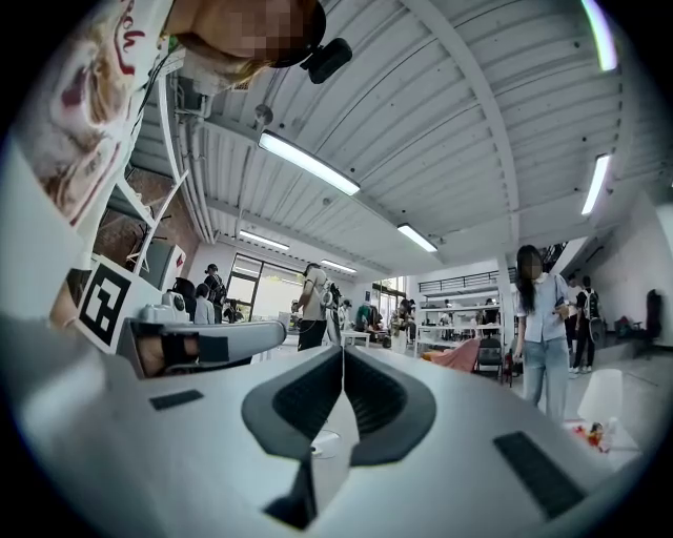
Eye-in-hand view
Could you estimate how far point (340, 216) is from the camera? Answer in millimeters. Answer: The camera is separated from point (340, 216) by 2984 millimeters.
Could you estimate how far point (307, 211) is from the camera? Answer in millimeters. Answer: The camera is separated from point (307, 211) by 2920 millimeters.
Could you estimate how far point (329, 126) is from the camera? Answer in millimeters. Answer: The camera is separated from point (329, 126) by 1388 millimeters.
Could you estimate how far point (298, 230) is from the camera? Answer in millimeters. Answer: The camera is separated from point (298, 230) by 3643 millimeters.
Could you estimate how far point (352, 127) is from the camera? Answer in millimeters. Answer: The camera is separated from point (352, 127) by 1375 millimeters.
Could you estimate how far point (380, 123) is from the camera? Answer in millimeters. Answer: The camera is separated from point (380, 123) by 1285 millimeters.
